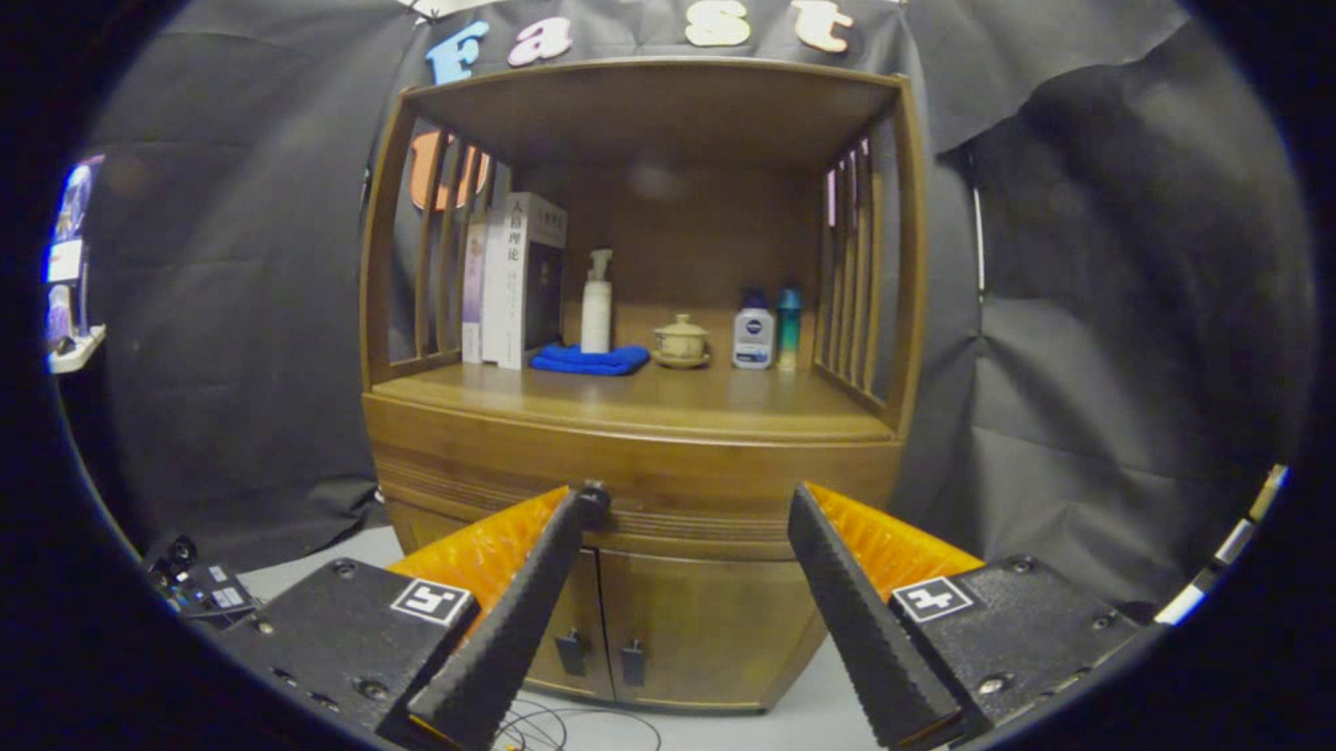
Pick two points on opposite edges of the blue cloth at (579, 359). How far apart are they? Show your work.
True size ≈ 17.6 cm
Opposite edges: (533, 359), (646, 361)
Size in pixels = √((646 − 533)² + (361 − 359)²) = 113 px
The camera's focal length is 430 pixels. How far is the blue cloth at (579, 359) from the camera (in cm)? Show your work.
Depth = focal length × true size / size in pixels = 430 × 17.6 / 113 = 67.0 cm
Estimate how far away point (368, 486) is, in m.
1.117
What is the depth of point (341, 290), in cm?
111.2
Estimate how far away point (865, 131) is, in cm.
45.7
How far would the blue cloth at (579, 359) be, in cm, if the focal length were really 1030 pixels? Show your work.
Depth = focal length × true size / size in pixels = 1030 × 17.6 / 113 = 160.4 cm
